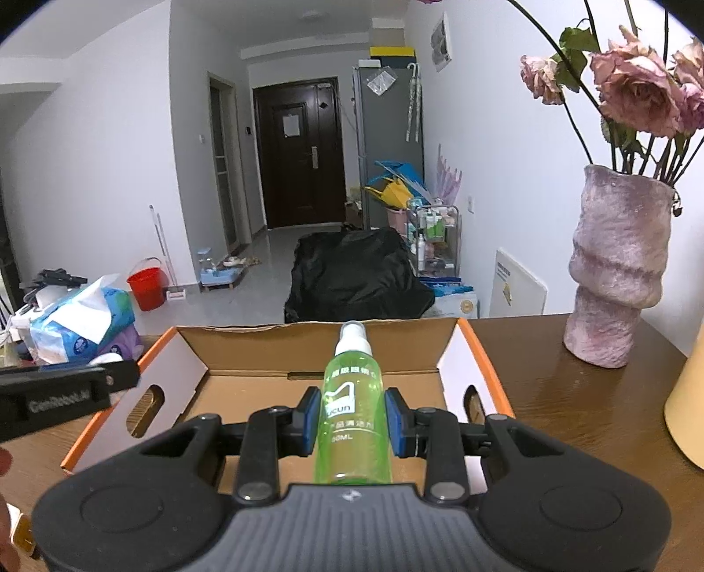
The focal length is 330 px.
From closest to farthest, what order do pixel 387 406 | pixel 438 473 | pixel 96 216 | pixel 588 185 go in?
pixel 438 473 → pixel 387 406 → pixel 588 185 → pixel 96 216

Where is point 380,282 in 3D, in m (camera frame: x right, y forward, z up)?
(0.115, 1.387, 0.151)

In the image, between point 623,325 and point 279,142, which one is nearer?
point 623,325

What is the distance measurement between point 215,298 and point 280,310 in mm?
661

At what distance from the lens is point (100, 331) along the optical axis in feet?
1.007

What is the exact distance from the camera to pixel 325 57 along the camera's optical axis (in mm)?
3330

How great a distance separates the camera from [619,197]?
240 millimetres

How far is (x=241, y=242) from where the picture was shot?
368.6 cm

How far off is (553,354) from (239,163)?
395.9cm

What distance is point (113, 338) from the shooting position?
0.347 meters

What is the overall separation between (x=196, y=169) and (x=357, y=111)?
1.497 m

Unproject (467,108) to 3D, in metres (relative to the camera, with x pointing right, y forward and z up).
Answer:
(0.587, 1.359, 1.077)

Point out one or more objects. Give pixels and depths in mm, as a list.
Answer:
- green spray bottle [352,423]: 116 mm
- pink vase [616,269]: 269 mm
- black-covered chair [357,277]: 1398 mm

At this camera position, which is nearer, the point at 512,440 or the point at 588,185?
the point at 512,440

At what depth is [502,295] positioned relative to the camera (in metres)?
1.234

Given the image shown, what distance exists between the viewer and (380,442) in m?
0.111

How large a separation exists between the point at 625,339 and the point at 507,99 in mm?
1095

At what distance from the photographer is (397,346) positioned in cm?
34.6
